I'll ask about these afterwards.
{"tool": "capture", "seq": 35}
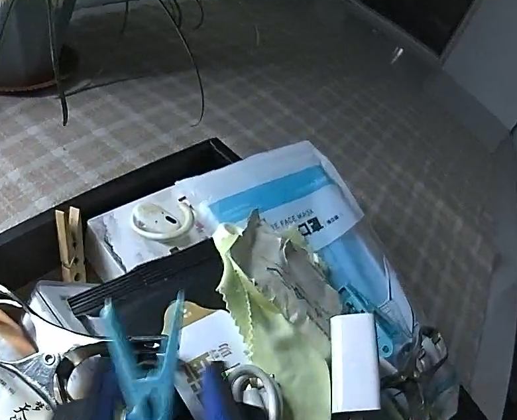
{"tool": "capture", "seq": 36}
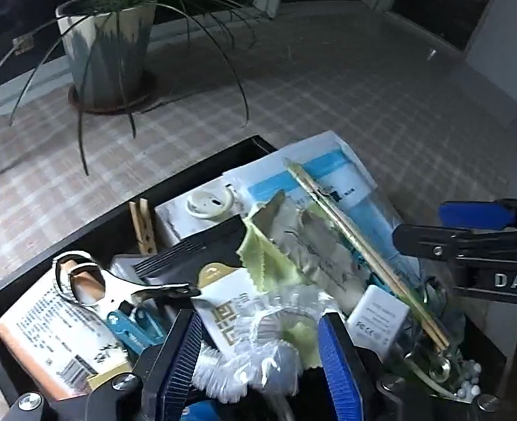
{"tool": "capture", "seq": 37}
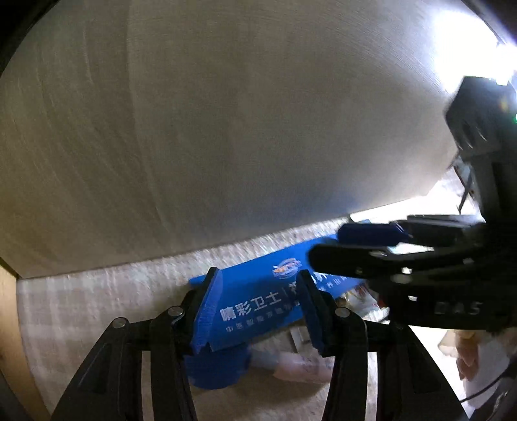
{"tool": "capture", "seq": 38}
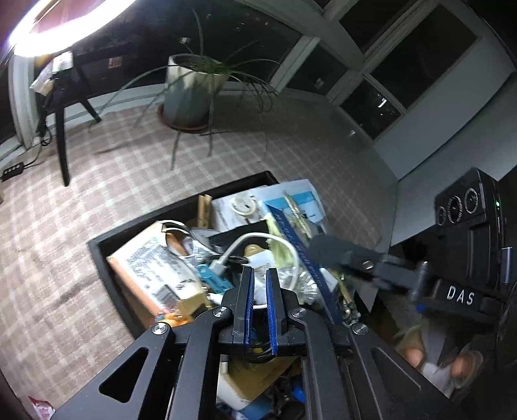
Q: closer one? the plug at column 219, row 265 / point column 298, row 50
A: the plug at column 219, row 265
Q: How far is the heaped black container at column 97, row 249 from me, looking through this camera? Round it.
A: 19 centimetres
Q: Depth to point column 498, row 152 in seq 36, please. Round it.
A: 68 centimetres
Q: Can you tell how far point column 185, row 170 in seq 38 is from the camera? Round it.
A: 36 centimetres
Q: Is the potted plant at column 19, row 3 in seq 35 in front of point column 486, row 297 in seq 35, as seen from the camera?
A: yes
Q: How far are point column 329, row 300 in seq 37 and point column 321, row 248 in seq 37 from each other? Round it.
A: 3 centimetres
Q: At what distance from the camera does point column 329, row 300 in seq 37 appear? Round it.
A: 8 centimetres
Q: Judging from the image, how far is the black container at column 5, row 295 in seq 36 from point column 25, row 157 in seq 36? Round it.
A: 25 centimetres
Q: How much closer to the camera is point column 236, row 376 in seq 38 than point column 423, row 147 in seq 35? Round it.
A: 59 centimetres
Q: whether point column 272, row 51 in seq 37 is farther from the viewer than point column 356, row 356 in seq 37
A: yes
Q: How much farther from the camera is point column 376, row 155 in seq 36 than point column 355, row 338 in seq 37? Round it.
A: 47 centimetres
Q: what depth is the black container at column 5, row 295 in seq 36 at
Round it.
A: 22 centimetres
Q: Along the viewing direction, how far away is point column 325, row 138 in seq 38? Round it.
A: 77 centimetres
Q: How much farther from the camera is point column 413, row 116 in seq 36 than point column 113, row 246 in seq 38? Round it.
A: 45 centimetres
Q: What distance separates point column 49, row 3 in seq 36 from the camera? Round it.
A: 40 centimetres
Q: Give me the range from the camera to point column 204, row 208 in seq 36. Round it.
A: 32 centimetres
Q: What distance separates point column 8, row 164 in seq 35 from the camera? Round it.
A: 35 centimetres
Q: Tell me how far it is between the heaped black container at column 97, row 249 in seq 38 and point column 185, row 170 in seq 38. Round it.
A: 23 centimetres
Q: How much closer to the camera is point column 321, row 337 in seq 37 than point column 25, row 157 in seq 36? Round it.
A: 33 centimetres
